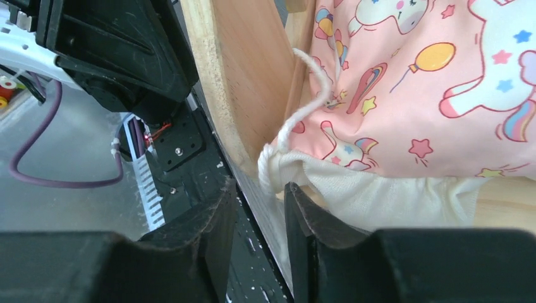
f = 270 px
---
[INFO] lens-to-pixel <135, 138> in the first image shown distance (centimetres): 42.4
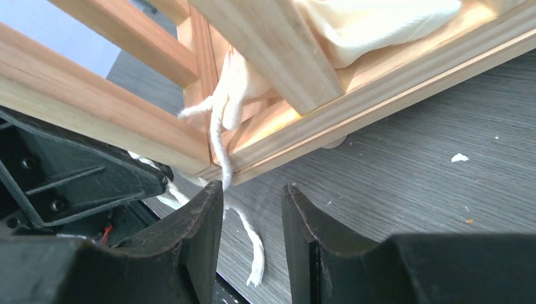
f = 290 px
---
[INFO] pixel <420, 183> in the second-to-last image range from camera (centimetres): 13.3
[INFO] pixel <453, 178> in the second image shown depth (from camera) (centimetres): 21.8
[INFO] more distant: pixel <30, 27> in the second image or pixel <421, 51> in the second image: pixel <30, 27> in the second image
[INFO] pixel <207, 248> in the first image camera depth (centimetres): 7.4
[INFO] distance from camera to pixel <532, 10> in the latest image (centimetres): 12.5
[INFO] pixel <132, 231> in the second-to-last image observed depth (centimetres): 35.9
